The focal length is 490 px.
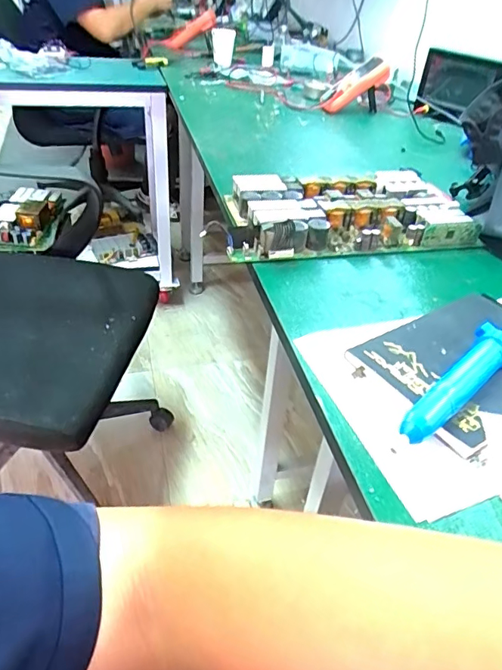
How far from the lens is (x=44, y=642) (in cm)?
19.6

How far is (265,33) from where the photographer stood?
224.0cm

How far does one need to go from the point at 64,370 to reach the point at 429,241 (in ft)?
2.028

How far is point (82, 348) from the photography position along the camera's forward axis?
2.927ft

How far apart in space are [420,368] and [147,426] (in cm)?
109.3

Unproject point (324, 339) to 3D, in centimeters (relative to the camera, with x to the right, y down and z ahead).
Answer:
(7.6, 0.5, 50.4)

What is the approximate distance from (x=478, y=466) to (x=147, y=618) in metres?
0.282

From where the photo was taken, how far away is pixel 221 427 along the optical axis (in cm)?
141.3

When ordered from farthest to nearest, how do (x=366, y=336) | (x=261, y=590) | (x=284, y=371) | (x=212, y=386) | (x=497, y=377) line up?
1. (x=212, y=386)
2. (x=284, y=371)
3. (x=366, y=336)
4. (x=497, y=377)
5. (x=261, y=590)

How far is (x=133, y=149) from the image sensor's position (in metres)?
2.207

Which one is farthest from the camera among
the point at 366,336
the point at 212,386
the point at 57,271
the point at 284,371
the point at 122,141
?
the point at 122,141

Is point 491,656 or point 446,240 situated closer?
point 491,656

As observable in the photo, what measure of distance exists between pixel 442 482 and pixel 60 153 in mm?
2442

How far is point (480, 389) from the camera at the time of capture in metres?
0.437

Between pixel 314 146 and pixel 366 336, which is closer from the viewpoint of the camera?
pixel 366 336

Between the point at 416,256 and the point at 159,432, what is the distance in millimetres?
980

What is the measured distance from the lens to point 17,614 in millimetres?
190

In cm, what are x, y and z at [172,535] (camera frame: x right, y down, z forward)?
(-3.9, 10.1, 24.7)

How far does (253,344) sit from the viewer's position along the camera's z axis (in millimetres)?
1696

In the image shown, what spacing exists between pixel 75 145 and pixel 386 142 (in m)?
1.626

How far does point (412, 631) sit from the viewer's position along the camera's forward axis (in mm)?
175

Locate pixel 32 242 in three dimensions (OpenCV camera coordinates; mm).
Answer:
(-690, -292, 1548)

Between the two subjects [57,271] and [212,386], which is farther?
[212,386]
